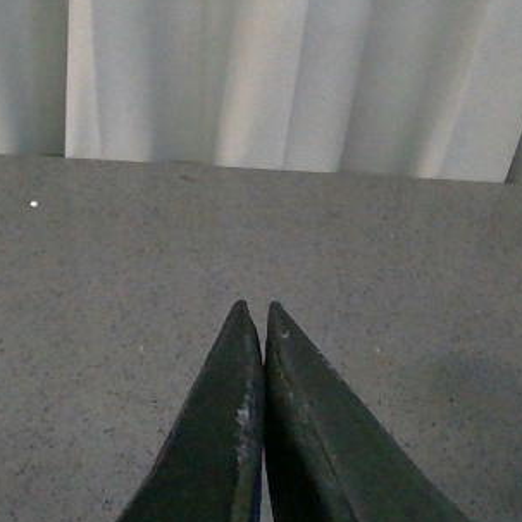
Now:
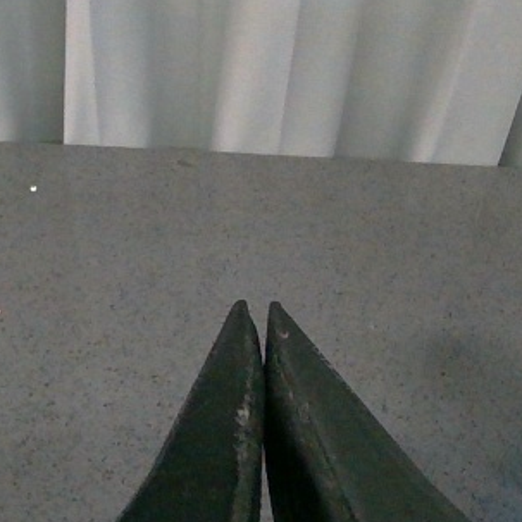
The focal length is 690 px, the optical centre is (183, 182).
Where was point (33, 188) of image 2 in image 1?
[34, 203]
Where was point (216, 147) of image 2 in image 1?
[219, 161]
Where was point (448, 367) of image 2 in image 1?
[456, 393]
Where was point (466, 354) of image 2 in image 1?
[474, 378]
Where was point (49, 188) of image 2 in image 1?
[49, 203]
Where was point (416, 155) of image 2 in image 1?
[422, 171]
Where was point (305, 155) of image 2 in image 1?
[310, 171]
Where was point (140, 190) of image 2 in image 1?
[142, 205]
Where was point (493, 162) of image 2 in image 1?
[500, 179]
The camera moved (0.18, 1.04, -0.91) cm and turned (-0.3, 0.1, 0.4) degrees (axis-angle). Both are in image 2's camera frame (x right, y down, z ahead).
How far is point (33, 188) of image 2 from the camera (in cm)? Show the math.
Same point in image 1: (34, 203)
Lens distortion: small
With the camera's turn undone = (34, 203) rotated by (0.3, -0.1, -0.4) degrees = (33, 200)
Disparity in y = 200 − 188 = 12 px
Pixels from centre = 200 − 182 = 18 px
Depth = (focal length × move down − pixels from centre × move ahead) / disparity = (690 × 1.04 − 18 × (-0.91)) / 12 = (717.6 − (-16.38)) / 12 = 733.98 / 12 = 61.2 cm
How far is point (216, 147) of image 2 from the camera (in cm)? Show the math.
Same point in image 1: (219, 161)
Lens distortion: small
With the camera's turn undone = (219, 161) rotated by (0.3, -0.1, -0.4) degrees = (218, 157)
Disparity in y = 157 − 147 = 10 px
Pixels from centre = 157 − 182 = -25 px
Depth = (focal length × move down − pixels from centre × move ahead) / disparity = (690 × 1.04 − (-25) × (-0.91)) / 10 = (717.6 − 22.75) / 10 = 694.85 / 10 = 69.5 cm
